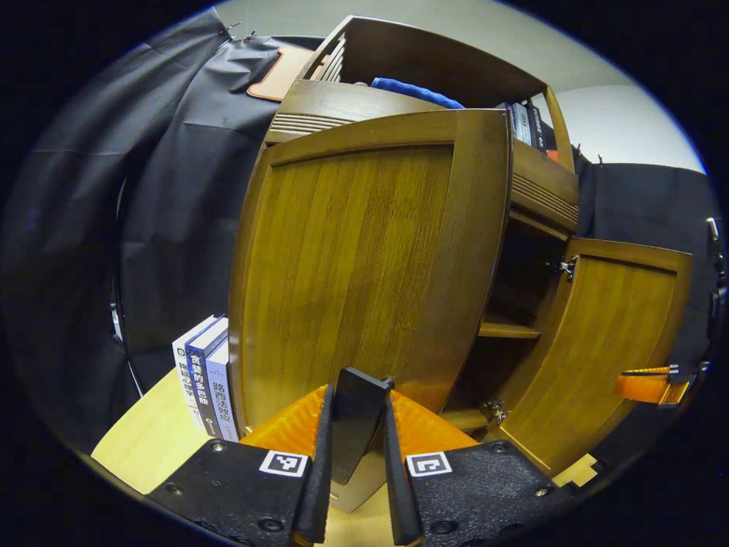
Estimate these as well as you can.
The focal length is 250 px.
What is the distance between the camera and the spot at pixel (157,340)?
A: 0.342 m B: 0.494 m
B

distance the spot at pixel (506,351) and the spot at pixel (419,297)
A: 0.490 m B: 0.232 m C: 0.109 m
A

Please give distance of the spot at pixel (381,166) from the spot at pixel (157,340).
A: 0.113 m B: 0.212 m C: 0.753 m D: 0.400 m
C

Let me check the distance from the spot at pixel (370,185) to the spot at pixel (200,195).
A: 0.267 m B: 0.128 m C: 0.561 m
C

What depth would a depth sensor at the camera report for the spot at pixel (173,217)?
A: 0.712 m B: 0.461 m
B

